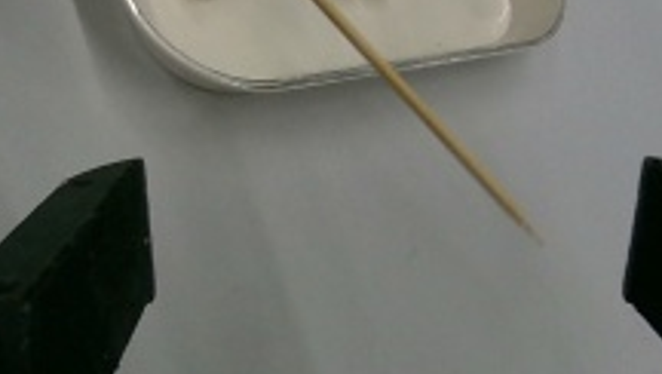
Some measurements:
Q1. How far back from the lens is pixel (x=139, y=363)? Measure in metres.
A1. 0.139 metres

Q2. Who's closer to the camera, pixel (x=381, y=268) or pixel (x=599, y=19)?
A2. pixel (x=381, y=268)

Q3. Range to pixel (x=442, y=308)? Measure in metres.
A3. 0.181 metres

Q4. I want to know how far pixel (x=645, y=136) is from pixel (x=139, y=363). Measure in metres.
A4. 0.201 metres

